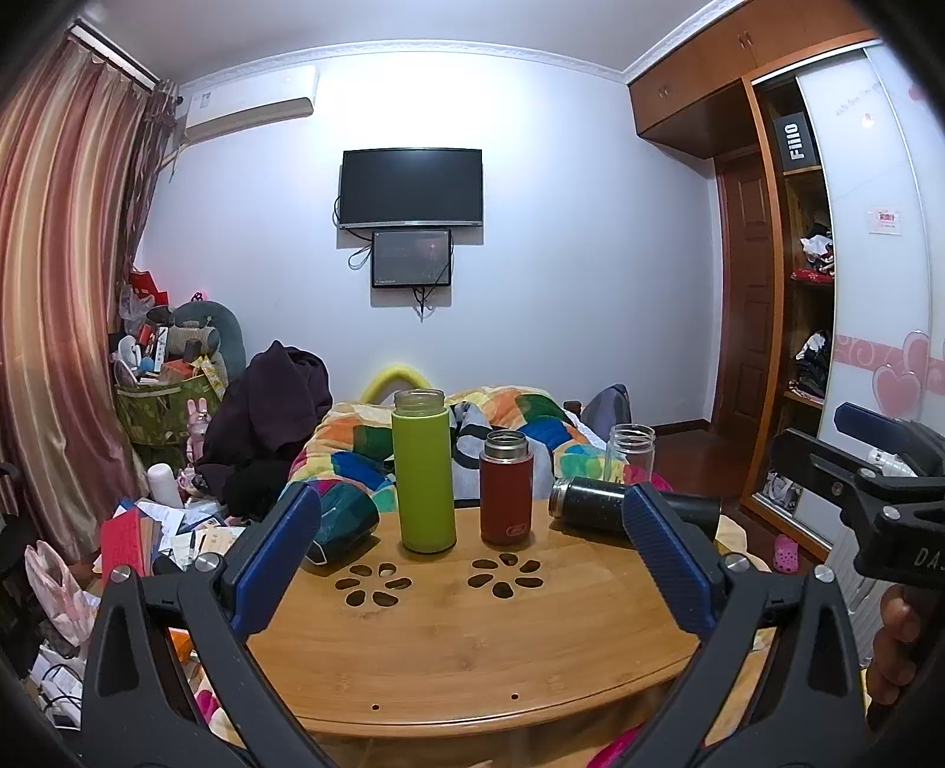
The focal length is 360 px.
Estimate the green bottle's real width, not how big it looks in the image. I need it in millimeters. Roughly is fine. 59 millimetres.
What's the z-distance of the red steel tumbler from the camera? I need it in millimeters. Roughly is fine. 380 millimetres.
